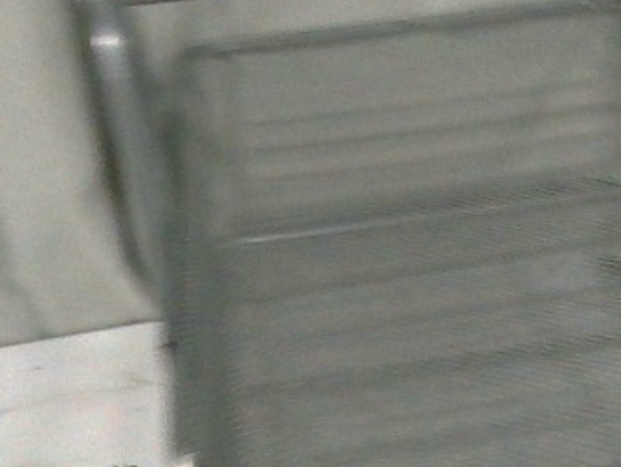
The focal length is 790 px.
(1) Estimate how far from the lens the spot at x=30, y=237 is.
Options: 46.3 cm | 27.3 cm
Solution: 46.3 cm
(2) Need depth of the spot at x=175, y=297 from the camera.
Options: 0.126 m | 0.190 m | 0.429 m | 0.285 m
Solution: 0.285 m
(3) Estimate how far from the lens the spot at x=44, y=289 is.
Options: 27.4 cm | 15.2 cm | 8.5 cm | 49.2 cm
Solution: 49.2 cm
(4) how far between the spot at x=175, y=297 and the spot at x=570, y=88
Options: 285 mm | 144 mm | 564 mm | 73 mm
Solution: 285 mm
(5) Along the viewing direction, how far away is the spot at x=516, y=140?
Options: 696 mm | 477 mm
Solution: 477 mm
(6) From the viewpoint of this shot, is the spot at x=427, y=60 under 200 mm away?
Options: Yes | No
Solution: No
